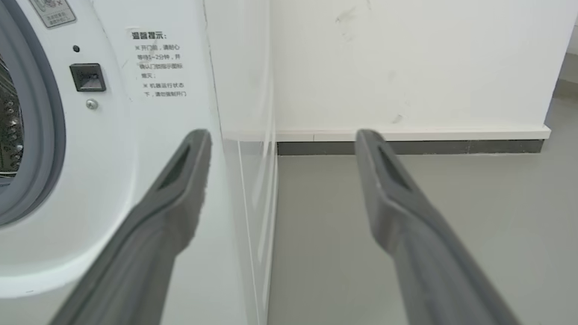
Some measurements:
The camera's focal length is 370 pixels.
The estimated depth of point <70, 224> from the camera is 36.7 cm.
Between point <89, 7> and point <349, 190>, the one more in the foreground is point <89, 7>.
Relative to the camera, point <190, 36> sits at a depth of 23.0 cm.
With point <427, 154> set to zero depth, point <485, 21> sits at -20.9 cm.
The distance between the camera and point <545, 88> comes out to 88.8 cm.
